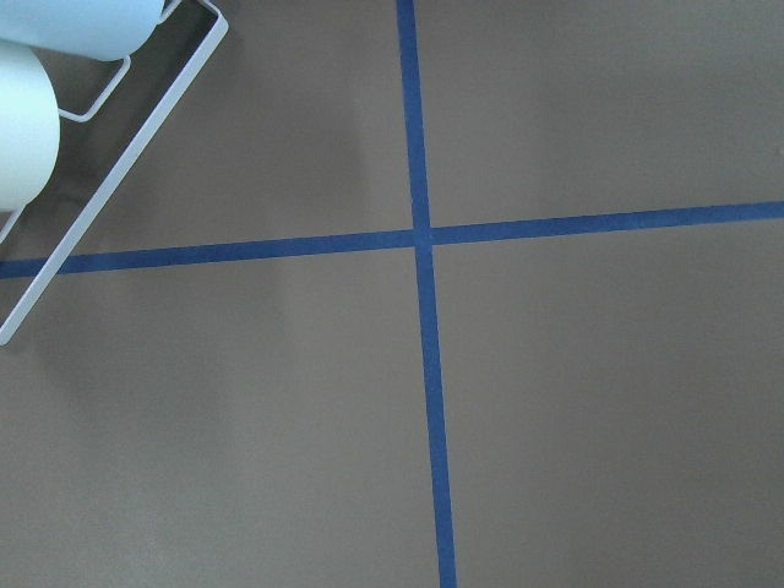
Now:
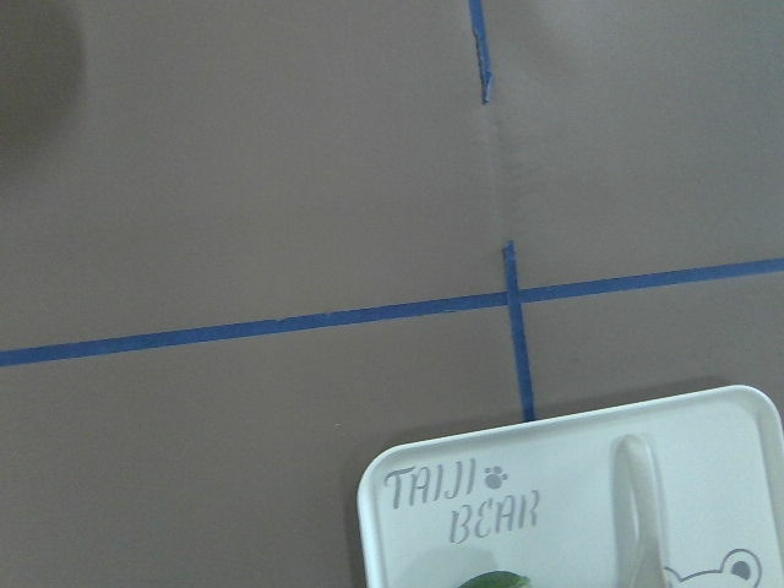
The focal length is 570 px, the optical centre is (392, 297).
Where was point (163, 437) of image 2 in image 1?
[690, 327]
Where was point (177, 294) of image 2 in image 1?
[711, 164]
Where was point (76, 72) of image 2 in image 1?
out of view
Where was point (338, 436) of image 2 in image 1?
out of view
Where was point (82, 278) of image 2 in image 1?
[607, 140]
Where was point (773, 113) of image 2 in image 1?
out of view
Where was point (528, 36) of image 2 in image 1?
out of view
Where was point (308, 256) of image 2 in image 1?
out of view
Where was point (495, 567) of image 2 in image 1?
out of view
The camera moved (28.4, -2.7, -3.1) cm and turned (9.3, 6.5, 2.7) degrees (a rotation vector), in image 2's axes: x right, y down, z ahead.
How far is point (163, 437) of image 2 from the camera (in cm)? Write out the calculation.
Same point in image 1: (690, 327)
Lens distortion: small
Without the rotation = (690, 327) rotated by (-9.3, -6.5, -2.7) degrees = (620, 405)
Parallax in x = 620 − 163 = 457 px
Pixels from centre = 620 − 392 = 228 px
Depth = (focal length × move right − pixels from centre × move ahead) / parallax = (570 × 28.4 − 228 × (-3.1)) / 457 = (16188 − (-706.8)) / 457 = 16894.8 / 457 = 37.0 cm
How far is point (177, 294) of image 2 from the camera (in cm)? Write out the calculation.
Same point in image 1: (711, 164)
Lens distortion: small
Without the rotation = (711, 164) rotated by (-9.3, -6.5, -2.7) degrees = (620, 251)
Parallax in x = 620 − 177 = 443 px
Pixels from centre = 620 − 392 = 228 px
Depth = (focal length × move right − pixels from centre × move ahead) / parallax = (570 × 28.4 − 228 × (-3.1)) / 443 = (16188 − (-706.8)) / 443 = 16894.8 / 443 = 38.1 cm
